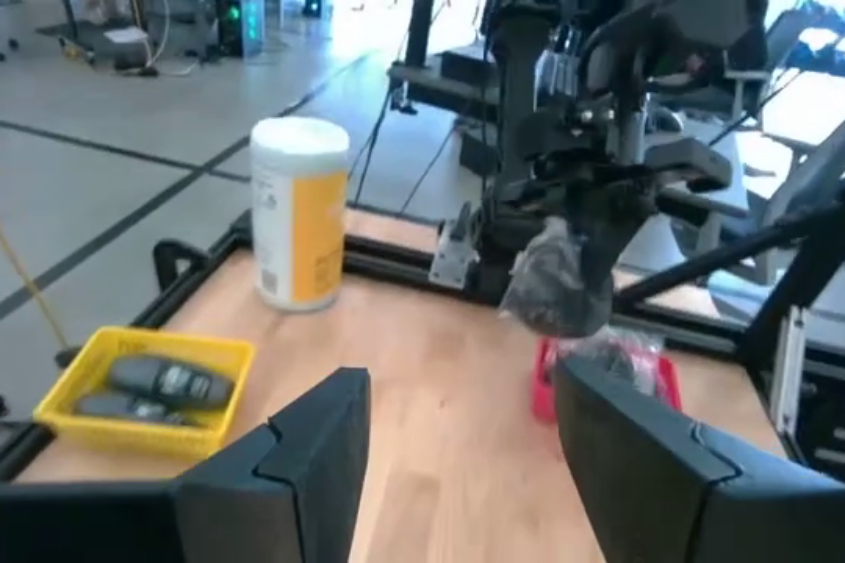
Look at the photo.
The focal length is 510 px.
If you swept your gaze across the photo from one side edge to the other, which edge, right or left, should you start from to reach the black oval roll-on deodorant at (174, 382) as late as possible? Answer: Right
In the camera image, does the black oval roll-on deodorant fail to be on the gripper's right? Answer: Yes
In a selfie-style mirrored version of this photo, is the yellow tray at (222, 354) on the left side? Answer: No
